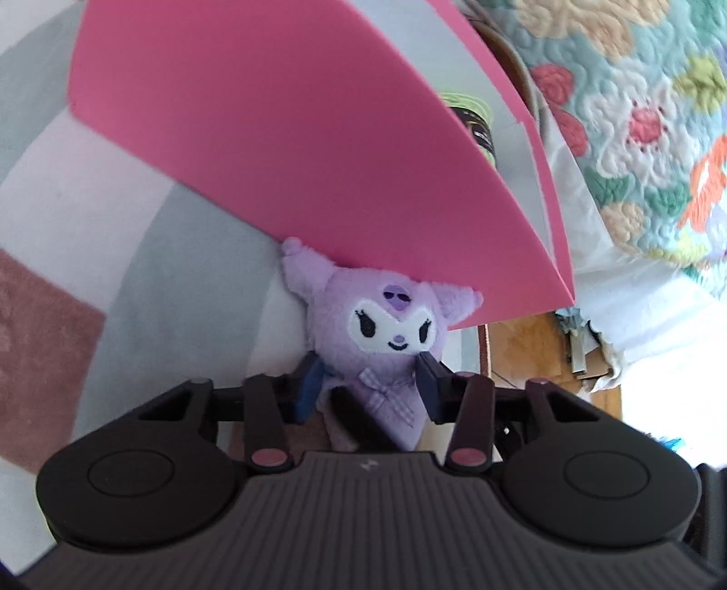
* **the point at column 541, row 178 camera range:** 247 millimeters
* **line length the point at column 228, row 318 to the point at column 541, row 178:** 254 millimeters
* **Euclidean distance the point at column 341, row 349 to the point at column 235, row 347:** 46 millimeters
* **depth of the point at column 235, row 347:** 136 millimeters
* **lens-to-point at column 543, row 395 distance:** 82 millimeters
